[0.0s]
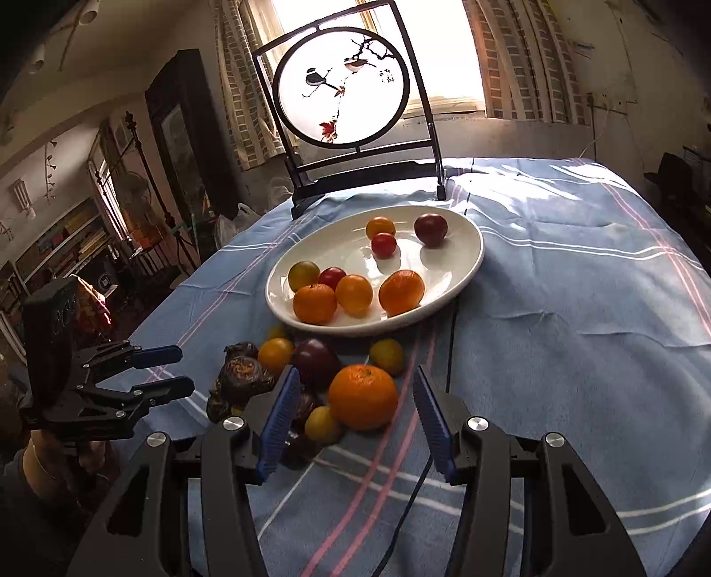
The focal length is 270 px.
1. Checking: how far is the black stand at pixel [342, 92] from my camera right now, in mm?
460
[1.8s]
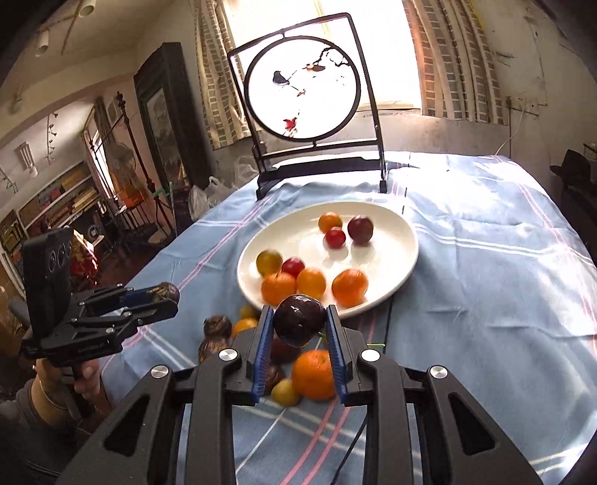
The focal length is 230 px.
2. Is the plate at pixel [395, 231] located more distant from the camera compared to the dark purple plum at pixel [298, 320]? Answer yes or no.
Yes.
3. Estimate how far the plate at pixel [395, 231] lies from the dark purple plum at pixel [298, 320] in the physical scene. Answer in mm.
259
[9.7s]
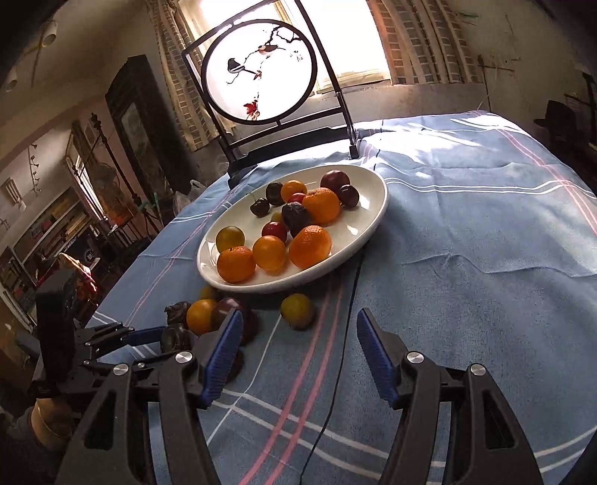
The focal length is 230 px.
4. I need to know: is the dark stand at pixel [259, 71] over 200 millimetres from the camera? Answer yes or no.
Yes.
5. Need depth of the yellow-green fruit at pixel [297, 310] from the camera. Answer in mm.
178
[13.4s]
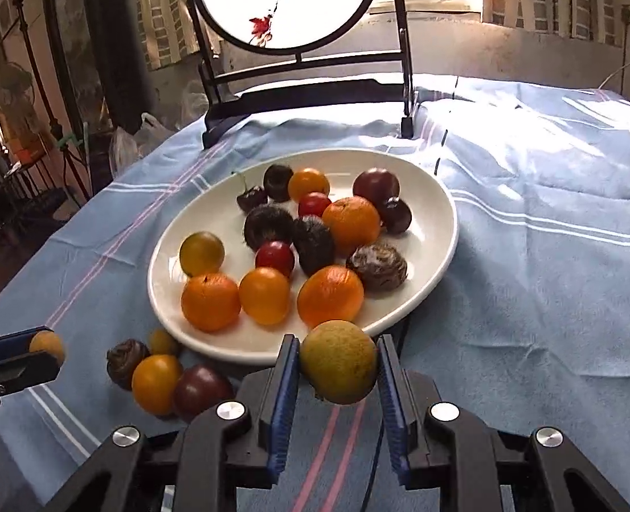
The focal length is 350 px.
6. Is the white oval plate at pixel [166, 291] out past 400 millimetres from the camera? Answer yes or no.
No.
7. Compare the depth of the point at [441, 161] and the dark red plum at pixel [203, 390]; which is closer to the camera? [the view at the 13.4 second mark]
dark red plum at pixel [203, 390]
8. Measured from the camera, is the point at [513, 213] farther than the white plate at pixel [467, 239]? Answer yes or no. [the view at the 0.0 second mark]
Yes.
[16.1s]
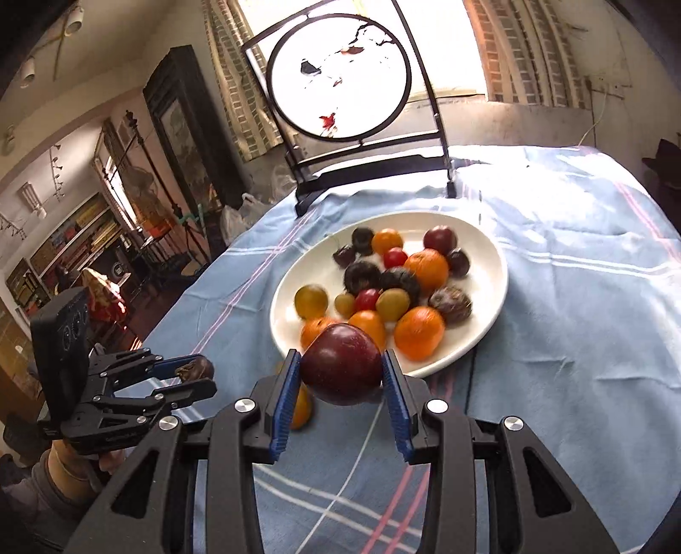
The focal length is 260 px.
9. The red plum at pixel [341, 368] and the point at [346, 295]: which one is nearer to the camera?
red plum at pixel [341, 368]
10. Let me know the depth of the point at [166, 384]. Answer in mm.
296
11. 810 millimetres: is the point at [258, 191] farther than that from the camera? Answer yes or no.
Yes.
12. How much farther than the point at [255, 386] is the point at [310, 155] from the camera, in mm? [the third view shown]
411
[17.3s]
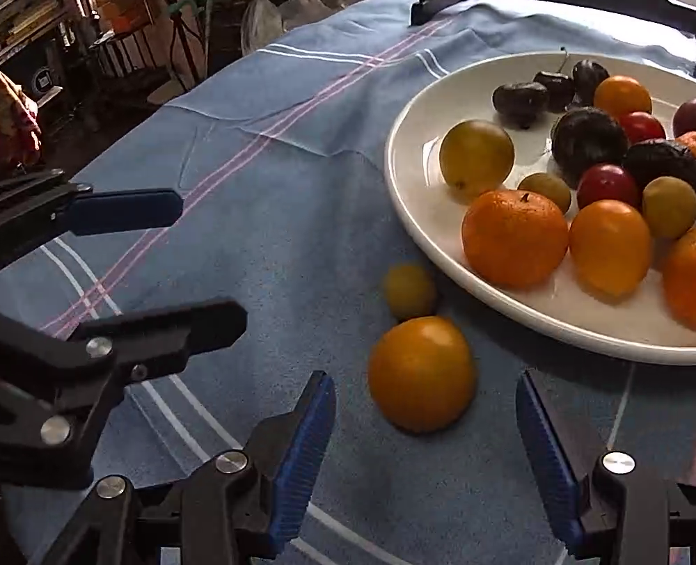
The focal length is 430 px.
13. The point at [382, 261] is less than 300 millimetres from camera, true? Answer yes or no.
Yes.
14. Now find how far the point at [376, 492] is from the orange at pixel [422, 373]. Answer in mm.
48
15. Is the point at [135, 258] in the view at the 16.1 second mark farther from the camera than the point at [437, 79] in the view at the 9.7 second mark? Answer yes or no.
Yes.
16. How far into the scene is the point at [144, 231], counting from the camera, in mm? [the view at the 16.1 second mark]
2581
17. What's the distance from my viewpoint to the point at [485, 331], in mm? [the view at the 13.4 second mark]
200
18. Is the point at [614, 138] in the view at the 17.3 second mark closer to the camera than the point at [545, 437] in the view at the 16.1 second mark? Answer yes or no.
No.
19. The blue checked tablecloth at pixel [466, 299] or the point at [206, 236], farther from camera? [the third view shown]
point at [206, 236]
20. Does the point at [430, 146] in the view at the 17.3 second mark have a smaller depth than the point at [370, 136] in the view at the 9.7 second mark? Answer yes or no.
Yes.
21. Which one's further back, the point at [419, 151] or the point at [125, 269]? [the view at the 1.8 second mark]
point at [125, 269]
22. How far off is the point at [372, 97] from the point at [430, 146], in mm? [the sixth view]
91
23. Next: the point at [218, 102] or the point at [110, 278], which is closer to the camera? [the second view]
point at [218, 102]
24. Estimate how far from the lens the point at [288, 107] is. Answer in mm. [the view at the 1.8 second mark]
508
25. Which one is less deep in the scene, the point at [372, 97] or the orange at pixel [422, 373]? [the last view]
orange at pixel [422, 373]
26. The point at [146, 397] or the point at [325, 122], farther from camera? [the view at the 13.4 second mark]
point at [325, 122]
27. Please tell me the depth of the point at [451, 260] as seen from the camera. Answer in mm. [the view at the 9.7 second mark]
160
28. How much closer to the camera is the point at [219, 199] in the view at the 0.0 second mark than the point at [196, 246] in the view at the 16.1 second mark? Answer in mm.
671
